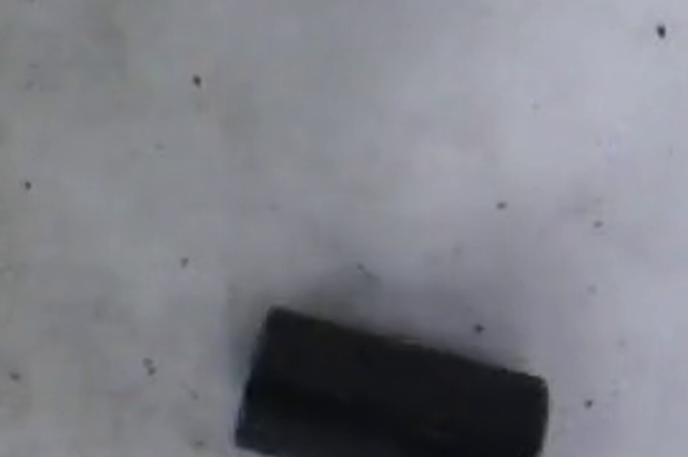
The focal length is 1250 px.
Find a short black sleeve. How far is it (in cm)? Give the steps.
Position in the image: (389, 410)
Edge pixels: (250, 373), (538, 454)
Apparent span = √((538 - 250)² + (454 - 373)²) = 299 px
Actual span ≈ 3.4 cm
Distance = focal length · actual span / apparent span = 1250 · 3.4 / 299 = 14.2 cm
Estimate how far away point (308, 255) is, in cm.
16.0
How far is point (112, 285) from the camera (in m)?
0.163
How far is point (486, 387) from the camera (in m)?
0.147
